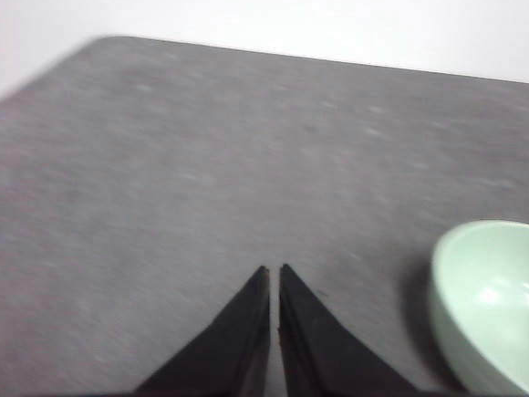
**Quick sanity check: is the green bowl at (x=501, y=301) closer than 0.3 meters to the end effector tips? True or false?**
True.

